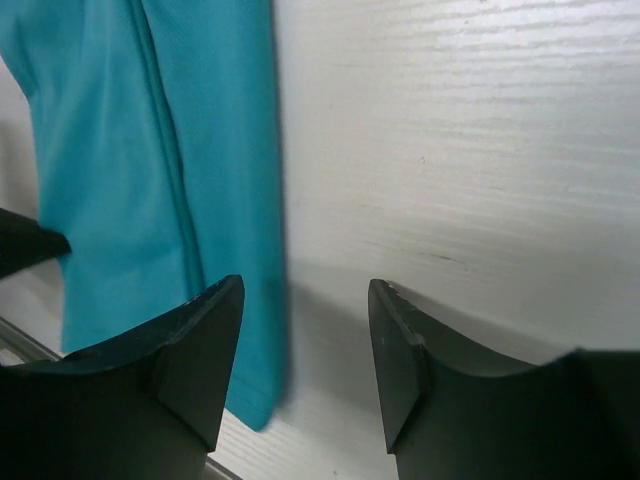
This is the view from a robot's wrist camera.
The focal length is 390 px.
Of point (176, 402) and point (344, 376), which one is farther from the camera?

Point (344, 376).

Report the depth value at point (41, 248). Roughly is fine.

Approx. 27 centimetres.

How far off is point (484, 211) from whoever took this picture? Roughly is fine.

Approx. 13 centimetres.

